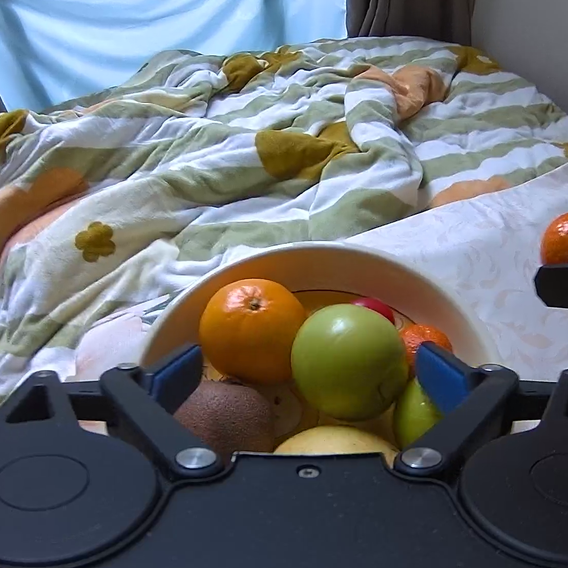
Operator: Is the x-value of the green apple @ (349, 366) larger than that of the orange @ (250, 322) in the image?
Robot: Yes
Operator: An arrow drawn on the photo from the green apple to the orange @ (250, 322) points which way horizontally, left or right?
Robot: Left
